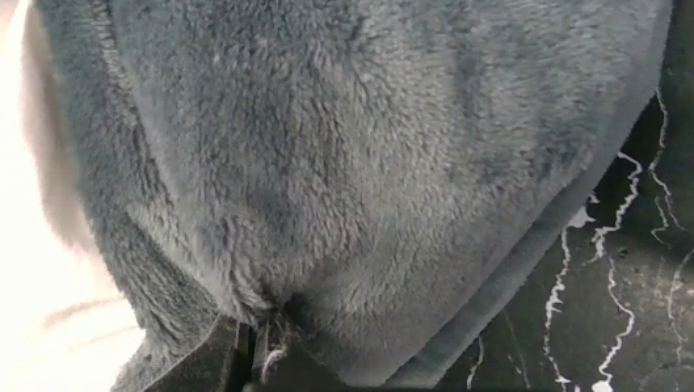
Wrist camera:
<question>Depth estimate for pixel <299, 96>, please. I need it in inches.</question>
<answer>5.2</answer>
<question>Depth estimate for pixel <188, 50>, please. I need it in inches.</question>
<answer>5.0</answer>
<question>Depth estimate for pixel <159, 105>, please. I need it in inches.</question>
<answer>5.1</answer>
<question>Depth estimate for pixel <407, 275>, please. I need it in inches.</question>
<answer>5.7</answer>
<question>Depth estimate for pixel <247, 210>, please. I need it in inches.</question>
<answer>5.2</answer>
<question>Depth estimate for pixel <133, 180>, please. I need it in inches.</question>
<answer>5.2</answer>
